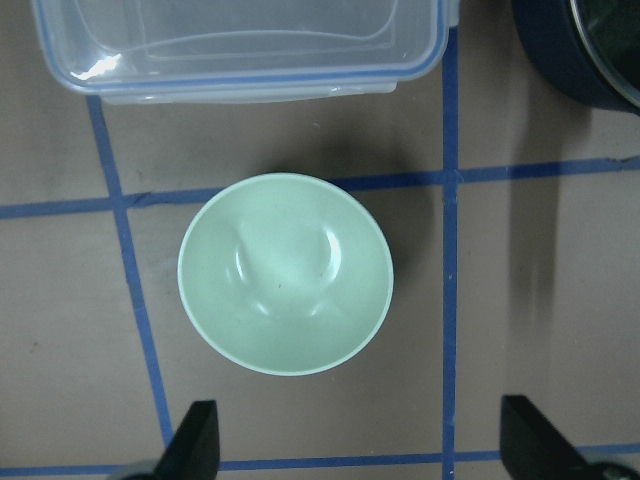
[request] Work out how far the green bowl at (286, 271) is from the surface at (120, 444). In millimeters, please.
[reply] about 220 millimetres
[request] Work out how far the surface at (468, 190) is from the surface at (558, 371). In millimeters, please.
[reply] about 165 millimetres
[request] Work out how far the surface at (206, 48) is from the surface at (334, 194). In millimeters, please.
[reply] about 129 millimetres
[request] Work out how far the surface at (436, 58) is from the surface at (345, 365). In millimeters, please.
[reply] about 239 millimetres
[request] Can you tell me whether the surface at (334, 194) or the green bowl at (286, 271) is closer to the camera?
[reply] the surface at (334, 194)
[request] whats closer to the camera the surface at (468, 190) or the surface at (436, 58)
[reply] the surface at (436, 58)
